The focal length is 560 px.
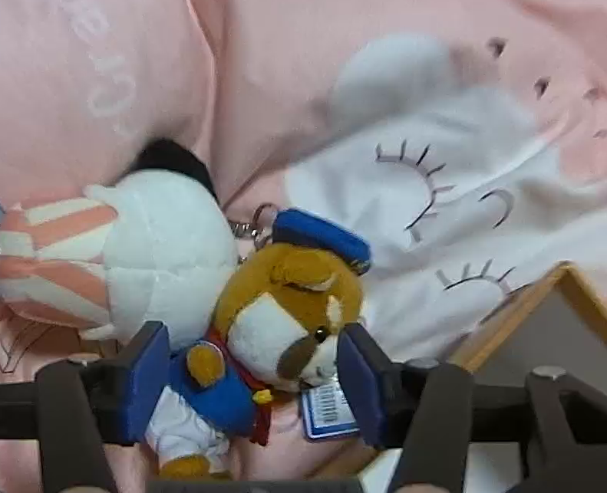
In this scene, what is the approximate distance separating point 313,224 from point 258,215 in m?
0.05

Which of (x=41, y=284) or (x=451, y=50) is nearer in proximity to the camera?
(x=41, y=284)

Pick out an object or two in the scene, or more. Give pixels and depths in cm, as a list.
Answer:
- blue sailor suit (232, 403): 22.9 cm

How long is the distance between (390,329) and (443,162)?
8.9cm

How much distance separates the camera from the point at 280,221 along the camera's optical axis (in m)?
0.24

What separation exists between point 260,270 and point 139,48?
0.392 feet

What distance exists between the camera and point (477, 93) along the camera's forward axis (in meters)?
0.28

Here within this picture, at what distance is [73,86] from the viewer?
231 mm

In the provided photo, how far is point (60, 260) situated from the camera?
20.3cm

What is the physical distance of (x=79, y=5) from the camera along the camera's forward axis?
0.774 ft

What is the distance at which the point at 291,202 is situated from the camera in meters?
0.29

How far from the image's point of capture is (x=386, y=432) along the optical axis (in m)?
0.10

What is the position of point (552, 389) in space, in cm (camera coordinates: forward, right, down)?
(8.7, 4.1, 2.4)

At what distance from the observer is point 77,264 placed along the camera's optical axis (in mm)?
205

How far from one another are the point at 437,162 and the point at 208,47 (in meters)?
0.13

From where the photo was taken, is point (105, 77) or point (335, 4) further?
point (335, 4)

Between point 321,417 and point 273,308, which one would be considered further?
point 321,417

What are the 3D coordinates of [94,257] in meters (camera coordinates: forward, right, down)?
(0.209, -0.079, 0.005)
